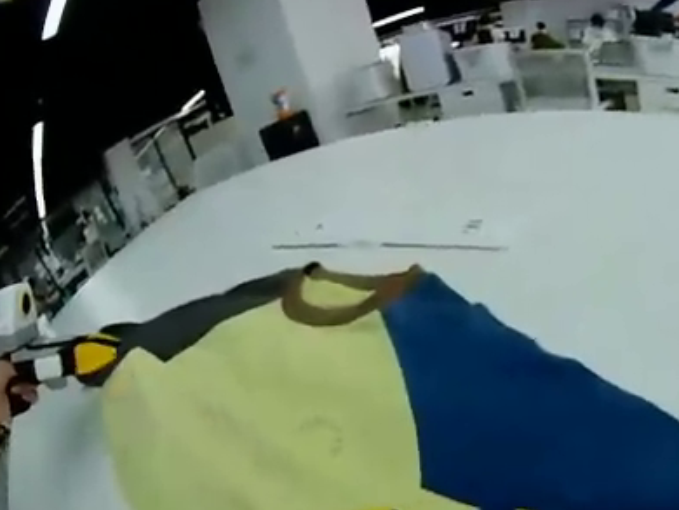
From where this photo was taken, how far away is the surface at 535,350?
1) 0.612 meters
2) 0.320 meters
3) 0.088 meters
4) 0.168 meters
4)
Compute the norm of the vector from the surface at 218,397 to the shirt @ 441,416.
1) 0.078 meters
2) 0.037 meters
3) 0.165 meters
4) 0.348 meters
3)
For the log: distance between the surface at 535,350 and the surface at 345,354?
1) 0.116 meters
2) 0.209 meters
1)
